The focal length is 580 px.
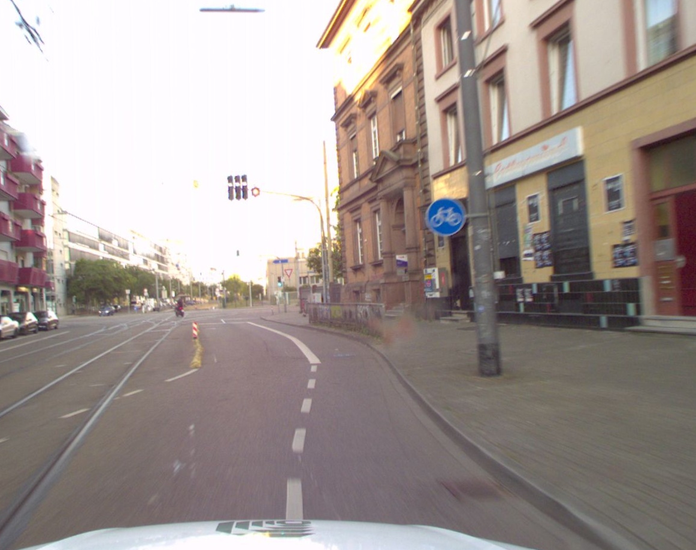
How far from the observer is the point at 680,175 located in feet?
43.5

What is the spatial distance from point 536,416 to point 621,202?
318 inches

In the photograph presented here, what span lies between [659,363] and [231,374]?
23.8 ft

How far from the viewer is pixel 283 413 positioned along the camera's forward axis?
7.76 meters

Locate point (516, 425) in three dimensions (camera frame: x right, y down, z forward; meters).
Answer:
(1.72, 1.57, 6.44)

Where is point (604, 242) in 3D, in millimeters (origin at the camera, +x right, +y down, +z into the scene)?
(5462, -671, 13892)

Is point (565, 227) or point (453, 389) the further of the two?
point (565, 227)

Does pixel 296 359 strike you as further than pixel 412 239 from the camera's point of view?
No

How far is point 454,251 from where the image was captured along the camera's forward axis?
20.7m

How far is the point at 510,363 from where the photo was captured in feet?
35.2

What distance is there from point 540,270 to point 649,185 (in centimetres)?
371

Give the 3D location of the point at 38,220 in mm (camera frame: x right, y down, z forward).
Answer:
(-25454, -4400, 44376)

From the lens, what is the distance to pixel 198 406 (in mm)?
8193

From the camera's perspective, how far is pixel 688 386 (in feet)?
25.9

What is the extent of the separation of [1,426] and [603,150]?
12923 millimetres

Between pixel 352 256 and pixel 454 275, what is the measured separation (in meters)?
11.0

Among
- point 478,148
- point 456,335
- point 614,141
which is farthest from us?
point 456,335

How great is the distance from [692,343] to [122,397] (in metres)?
9.67

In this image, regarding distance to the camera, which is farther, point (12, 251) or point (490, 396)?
point (12, 251)

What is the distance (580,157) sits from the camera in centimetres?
1446

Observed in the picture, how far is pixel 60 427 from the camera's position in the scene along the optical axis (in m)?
6.74

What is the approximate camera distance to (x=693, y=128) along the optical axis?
11.7 m

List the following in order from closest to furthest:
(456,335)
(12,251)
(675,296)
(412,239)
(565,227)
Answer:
(675,296) < (565,227) < (456,335) < (412,239) < (12,251)
